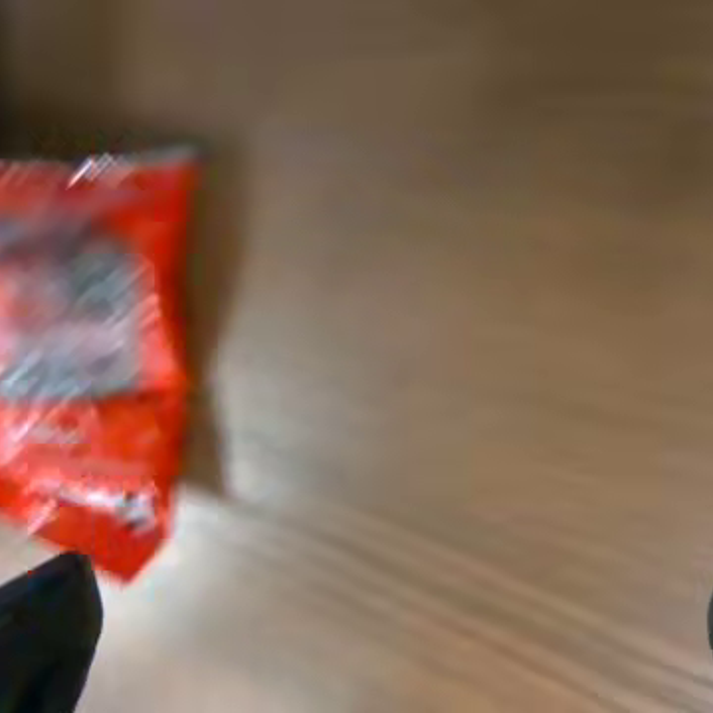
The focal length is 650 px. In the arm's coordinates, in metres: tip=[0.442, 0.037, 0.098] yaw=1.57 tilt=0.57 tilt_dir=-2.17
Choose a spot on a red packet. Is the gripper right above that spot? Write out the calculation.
Red packet: at (72, 357)
Where the gripper would land: (574, 435)
Gap right in the picture ≈ -0.187 m
Gap up in the picture ≈ 0.016 m
Picture right, in the arm's axes = (cos(yaw), sin(yaw)) = (cos(1.57), sin(1.57)) = (0.001, 1.000)
Picture up, in the arm's axes = (-sin(yaw), cos(yaw)) = (-1.000, 0.001)
Move = gap right × picture right + gap up × picture up = -0.187 × (0.001, 1.000) + 0.016 × (-1.000, 0.001) = (-0.016, -0.187) m
New position = tip + move = (0.442, 0.037) + (-0.016, -0.187) = (0.426, -0.150) m
Length of the move = √((-0.016)² + (-0.187)²) = 0.188 m
Lined up (within 0.02 m)? 0.188 ≥ 0.02, so no
